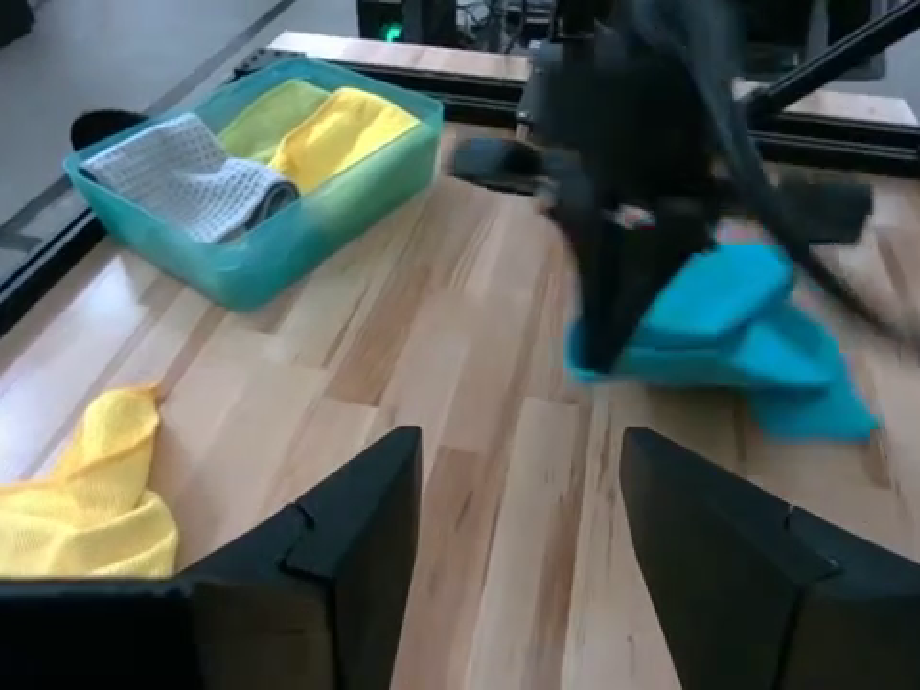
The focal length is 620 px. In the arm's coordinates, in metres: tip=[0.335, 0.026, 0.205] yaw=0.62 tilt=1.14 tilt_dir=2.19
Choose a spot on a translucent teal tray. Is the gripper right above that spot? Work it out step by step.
Translucent teal tray: at (238, 269)
Where the gripper would land: below the picture
Error right in the picture ~ -0.172 m
Error up in the picture ~ 0.275 m
Picture right, in the arm's axes = (cos(yaw), sin(yaw)) = (cos(0.62), sin(0.62)) = (0.814, 0.581)
Picture up, in the arm's axes = (-sin(yaw), cos(yaw)) = (-0.581, 0.814)
Move = error right * picture right + error up * picture up = -0.172 * (0.814, 0.581) + 0.275 * (-0.581, 0.814) = (-0.300, 0.124) m
New position = tip + move = (0.335, 0.026) + (-0.300, 0.124) = (0.035, 0.150) m
Distance to move = sqrt((-0.300)**2 + 0.124**2) = 0.325 m
Lined up (within 0.02 m)? 0.325 >= 0.02, so no
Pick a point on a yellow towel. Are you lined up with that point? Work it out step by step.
Yellow towel: at (77, 524)
Where the gripper would land: below the picture
Error right in the picture ~ -0.213 m
Error up in the picture ~ 0.097 m
Picture right, in the arm's axes = (cos(yaw), sin(yaw)) = (cos(0.62), sin(0.62)) = (0.814, 0.581)
Picture up, in the arm's axes = (-sin(yaw), cos(yaw)) = (-0.581, 0.814)
Move = error right * picture right + error up * picture up = -0.213 * (0.814, 0.581) + 0.097 * (-0.581, 0.814) = (-0.230, -0.045) m
New position = tip + move = (0.335, 0.026) + (-0.230, -0.045) = (0.105, -0.019) m
Distance to move = sqrt((-0.230)**2 + (-0.045)**2) = 0.234 m
Lined up (within 0.02 m)? 0.234 >= 0.02, so no
